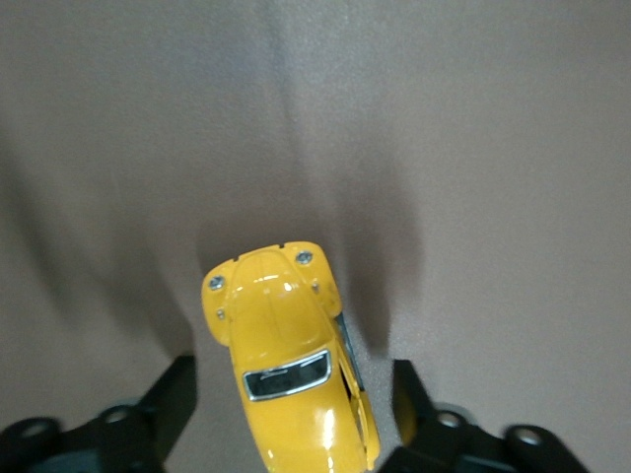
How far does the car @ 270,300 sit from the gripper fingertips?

2.4 in.

